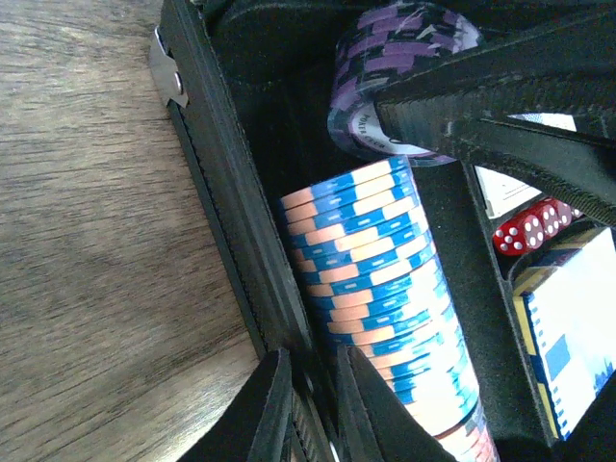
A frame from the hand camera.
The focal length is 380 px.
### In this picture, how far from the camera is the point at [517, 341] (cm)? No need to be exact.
15 centimeters

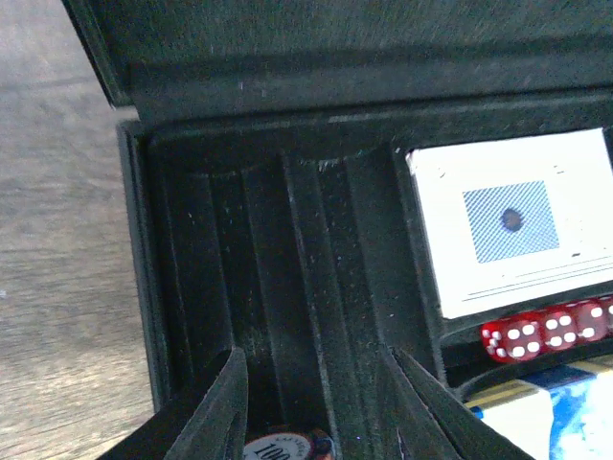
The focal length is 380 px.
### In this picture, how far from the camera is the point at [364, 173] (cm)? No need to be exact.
15 centimeters

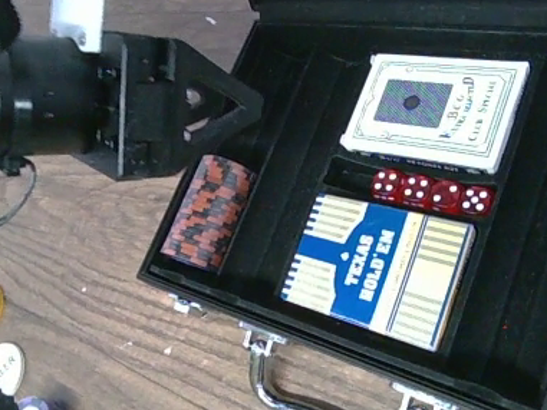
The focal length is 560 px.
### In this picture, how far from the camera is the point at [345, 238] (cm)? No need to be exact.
31 centimeters

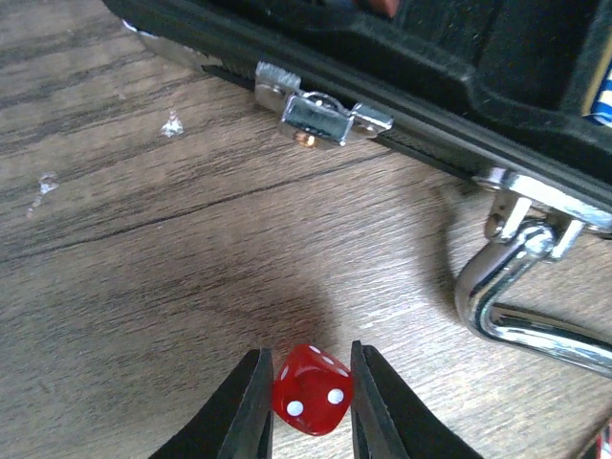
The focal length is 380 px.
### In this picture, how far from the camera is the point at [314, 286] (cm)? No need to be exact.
11 centimeters

